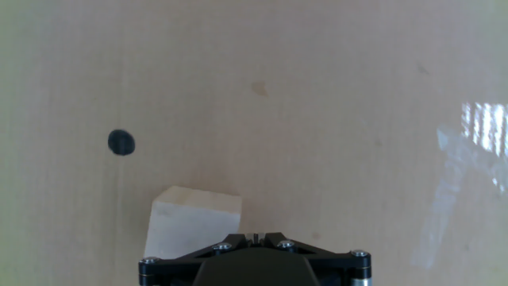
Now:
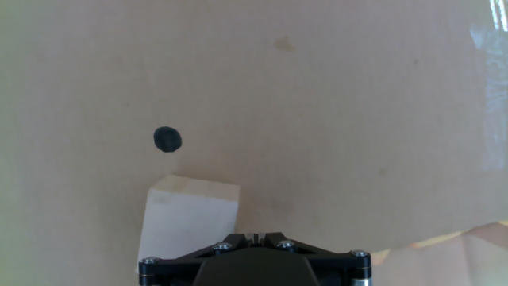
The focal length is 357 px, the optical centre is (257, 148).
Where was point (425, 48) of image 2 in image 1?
[383, 99]
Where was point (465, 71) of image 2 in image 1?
[422, 125]
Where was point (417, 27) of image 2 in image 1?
[377, 77]
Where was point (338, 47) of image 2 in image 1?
[296, 88]
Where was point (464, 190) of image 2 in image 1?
[409, 243]
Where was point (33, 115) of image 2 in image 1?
out of view
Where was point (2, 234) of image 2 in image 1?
out of view
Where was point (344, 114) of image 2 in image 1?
[295, 155]
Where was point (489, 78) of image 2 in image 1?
[445, 135]
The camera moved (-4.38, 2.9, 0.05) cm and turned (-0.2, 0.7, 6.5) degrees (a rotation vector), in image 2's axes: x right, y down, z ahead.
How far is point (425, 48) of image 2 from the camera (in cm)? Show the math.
In image 1: (383, 99)
Lens distortion: small
Corrected for the turn = (383, 99) rotated by (0.2, -0.7, -6.5) degrees = (372, 84)
Disparity in x = 372 − 425 = -53 px
Pixels from centre = 372 − 257 = 115 px
Depth = (focal length × move right − pixels from centre × move ahead) / disparity = (357 × (-4.38) − 115 × 0.05) / (-53) = (-1563.66 − 5.75) / (-53) = -1569.41 / (-53) = 29.6 cm
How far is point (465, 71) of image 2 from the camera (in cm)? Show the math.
In image 1: (422, 125)
Lens distortion: small
Corrected for the turn = (422, 125) rotated by (0.2, -0.7, -6.5) degrees = (413, 106)
Disparity in x = 413 − 465 = -52 px
Pixels from centre = 413 − 257 = 156 px
Depth = (focal length × move right − pixels from centre × move ahead) / disparity = (357 × (-4.38) − 156 × 0.05) / (-52) = (-1563.66 − 7.8) / (-52) = -1571.46 / (-52) = 30.2 cm
